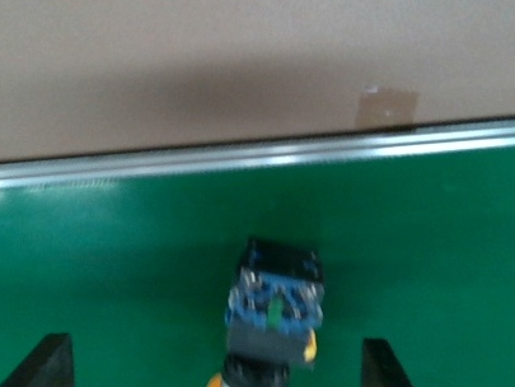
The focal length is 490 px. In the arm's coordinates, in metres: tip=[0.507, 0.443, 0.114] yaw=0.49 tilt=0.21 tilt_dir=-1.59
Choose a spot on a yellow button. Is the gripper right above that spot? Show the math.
Yellow button: at (268, 336)
Spot straight below the gripper: (232, 304)
Error right in the picture ~ 0.015 m
Error up in the picture ~ -0.009 m
Picture right, in the arm's axes = (cos(yaw), sin(yaw)) = (cos(0.49), sin(0.49)) = (0.882, 0.471)
Picture up, in the arm's axes = (-sin(yaw), cos(yaw)) = (-0.471, 0.882)
Move = error right * picture right + error up * picture up = 0.015 * (0.882, 0.471) + (-0.009) * (-0.471, 0.882) = (0.017, -0.001) m
Target = tip + move = (0.507, 0.443) + (0.017, -0.001) = (0.524, 0.442) m
Distance to move = sqrt(0.017**2 + (-0.001)**2) = 0.017 m
Lined up (within 0.02 m)? 0.017 < 0.02, so yes
